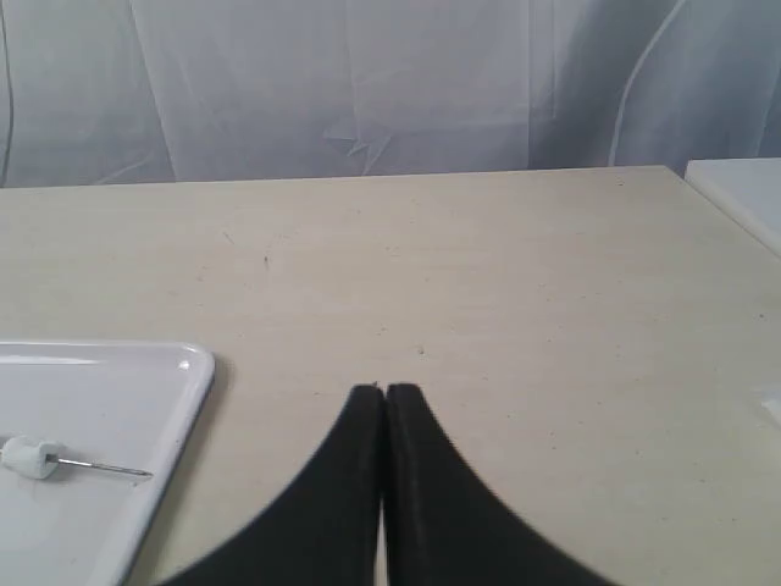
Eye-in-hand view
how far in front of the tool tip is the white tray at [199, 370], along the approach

0.249 m.

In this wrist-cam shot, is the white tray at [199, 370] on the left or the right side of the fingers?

Left.

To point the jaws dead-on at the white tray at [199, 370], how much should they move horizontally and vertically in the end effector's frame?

0.121 m to the left, 0.131 m down.

